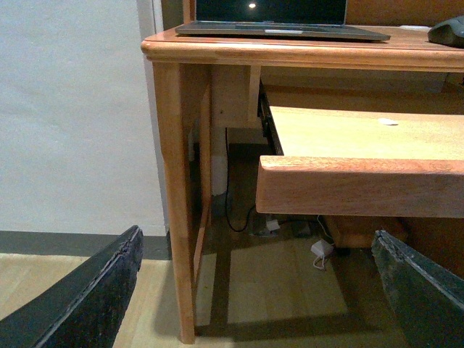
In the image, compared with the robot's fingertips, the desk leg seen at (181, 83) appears higher.
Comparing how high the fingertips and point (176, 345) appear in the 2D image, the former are higher.
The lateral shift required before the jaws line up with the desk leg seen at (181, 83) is 0.078 m left.
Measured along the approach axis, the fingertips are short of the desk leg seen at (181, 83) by 0.336 m.
